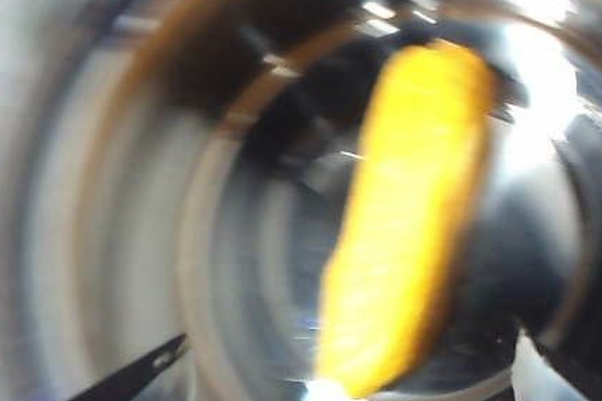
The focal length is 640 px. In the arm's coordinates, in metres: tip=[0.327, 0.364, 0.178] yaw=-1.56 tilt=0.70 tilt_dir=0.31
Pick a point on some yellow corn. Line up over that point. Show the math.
Yellow corn: at (403, 220)
Spot straight below the gripper: (405, 374)
Offset right in the picture ≈ 0.002 m
Offset up in the picture ≈ 0.048 m
Picture right, in the arm's axes = (cos(yaw), sin(yaw)) = (cos(-1.56), sin(-1.56)) = (0.011, -1.000)
Picture up, in the arm's axes = (-sin(yaw), cos(yaw)) = (1.000, 0.011)
Move = offset right · picture right + offset up · picture up = 0.002 · (0.011, -1.000) + 0.048 · (1.000, 0.011) = (0.048, -0.001) m
Target = tip + move = (0.327, 0.364) + (0.048, -0.001) = (0.375, 0.363) m
Distance to move = √(0.048² + (-0.001)²) = 0.048 m
Lined up already (within 0.02 m)? 0.048 ≥ 0.02, so no
